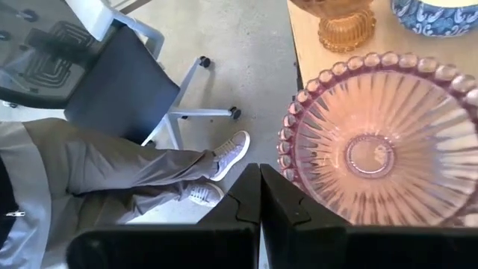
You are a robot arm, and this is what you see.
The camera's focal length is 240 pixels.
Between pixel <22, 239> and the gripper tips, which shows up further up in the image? The gripper tips.
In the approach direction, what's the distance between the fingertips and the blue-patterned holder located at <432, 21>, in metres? Around 0.053 m.
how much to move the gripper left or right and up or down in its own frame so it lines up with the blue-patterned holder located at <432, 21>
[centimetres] Right: 9.8 cm and up: 6.8 cm.
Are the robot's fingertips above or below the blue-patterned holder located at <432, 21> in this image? Below.
